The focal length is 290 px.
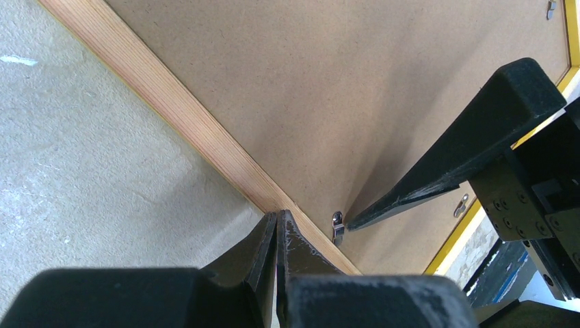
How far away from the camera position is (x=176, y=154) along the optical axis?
13.8cm

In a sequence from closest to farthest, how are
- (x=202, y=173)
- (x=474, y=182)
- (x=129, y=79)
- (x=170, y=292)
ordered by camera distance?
(x=170, y=292)
(x=129, y=79)
(x=202, y=173)
(x=474, y=182)

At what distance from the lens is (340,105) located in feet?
0.545

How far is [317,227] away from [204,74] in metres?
0.103

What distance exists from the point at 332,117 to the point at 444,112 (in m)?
0.102

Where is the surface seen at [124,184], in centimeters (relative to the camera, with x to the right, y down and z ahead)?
(-7.6, 0.8, 13.0)

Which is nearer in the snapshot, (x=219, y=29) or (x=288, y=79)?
(x=219, y=29)

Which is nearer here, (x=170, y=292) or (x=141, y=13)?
(x=170, y=292)

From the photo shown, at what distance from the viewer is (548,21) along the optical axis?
25.8 centimetres

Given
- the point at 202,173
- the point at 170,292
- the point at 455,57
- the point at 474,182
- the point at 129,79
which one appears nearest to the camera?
the point at 170,292

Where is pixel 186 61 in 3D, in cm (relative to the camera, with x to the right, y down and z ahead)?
(-4.5, -4.4, 12.2)

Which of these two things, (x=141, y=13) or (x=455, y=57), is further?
(x=455, y=57)

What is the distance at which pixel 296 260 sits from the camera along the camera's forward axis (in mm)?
84

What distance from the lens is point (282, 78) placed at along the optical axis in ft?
0.475

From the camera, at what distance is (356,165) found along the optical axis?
182 mm

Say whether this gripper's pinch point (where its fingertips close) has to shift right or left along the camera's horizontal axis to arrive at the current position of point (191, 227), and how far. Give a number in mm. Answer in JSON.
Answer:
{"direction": "left", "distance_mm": 45}

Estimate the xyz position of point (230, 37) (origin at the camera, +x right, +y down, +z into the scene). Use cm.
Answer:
(-2.8, -5.7, 12.9)

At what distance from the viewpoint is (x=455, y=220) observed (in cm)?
25.7

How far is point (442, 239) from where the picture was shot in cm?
25.4

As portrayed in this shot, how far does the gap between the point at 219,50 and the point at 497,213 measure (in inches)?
6.53

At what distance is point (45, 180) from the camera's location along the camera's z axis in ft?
0.379

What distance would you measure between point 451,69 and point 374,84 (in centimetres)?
7.5

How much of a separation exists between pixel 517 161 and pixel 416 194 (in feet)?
0.150

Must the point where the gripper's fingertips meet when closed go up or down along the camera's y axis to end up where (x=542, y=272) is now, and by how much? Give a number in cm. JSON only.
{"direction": "down", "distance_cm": 3.0}

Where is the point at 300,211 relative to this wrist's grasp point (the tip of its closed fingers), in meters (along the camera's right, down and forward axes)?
(0.011, 0.000, 0.015)

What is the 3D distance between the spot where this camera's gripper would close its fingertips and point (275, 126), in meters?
0.045

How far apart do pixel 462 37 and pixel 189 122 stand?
0.196 m
